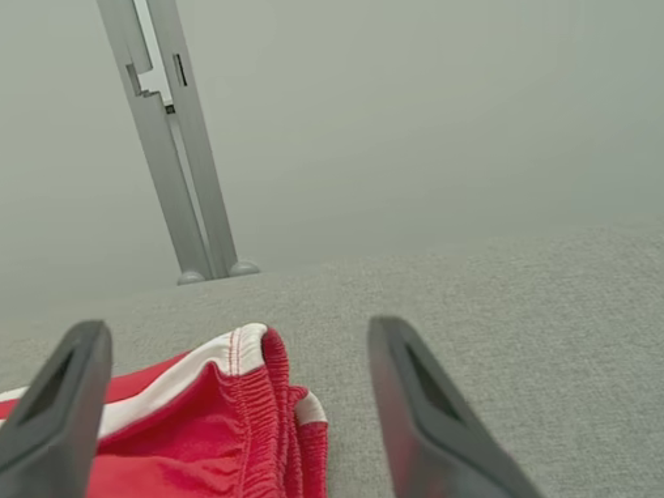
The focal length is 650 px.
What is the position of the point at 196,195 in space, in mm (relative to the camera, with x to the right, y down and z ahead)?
(-164, -65, 774)

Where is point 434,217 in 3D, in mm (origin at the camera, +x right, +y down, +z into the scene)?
(116, -35, 792)

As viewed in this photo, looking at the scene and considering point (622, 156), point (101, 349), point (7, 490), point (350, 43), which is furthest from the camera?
point (622, 156)

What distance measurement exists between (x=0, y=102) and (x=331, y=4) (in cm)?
39.0

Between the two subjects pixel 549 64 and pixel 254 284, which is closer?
pixel 254 284

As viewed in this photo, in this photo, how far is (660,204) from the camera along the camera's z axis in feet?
2.598

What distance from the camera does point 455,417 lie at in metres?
0.092

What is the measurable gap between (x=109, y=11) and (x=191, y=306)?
40.2cm

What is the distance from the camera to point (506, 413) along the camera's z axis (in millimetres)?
308

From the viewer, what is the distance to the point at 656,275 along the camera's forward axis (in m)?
0.407

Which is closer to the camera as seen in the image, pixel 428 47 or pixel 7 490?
pixel 7 490

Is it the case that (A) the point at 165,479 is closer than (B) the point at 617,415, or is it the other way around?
(A) the point at 165,479

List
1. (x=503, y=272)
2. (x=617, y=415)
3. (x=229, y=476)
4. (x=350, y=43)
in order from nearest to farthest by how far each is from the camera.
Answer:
(x=229, y=476) → (x=617, y=415) → (x=503, y=272) → (x=350, y=43)

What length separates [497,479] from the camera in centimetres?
8.0

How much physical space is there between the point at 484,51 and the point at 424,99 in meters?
0.074

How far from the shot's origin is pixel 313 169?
29.96 inches

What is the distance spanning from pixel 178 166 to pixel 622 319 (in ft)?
1.738

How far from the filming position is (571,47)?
720 mm

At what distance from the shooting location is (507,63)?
72.2 centimetres

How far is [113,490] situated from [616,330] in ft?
0.864

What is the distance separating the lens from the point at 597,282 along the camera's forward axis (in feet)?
1.332

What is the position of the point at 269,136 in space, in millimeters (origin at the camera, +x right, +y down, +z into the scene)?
(-72, -128, 743)

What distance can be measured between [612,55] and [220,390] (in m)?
0.619
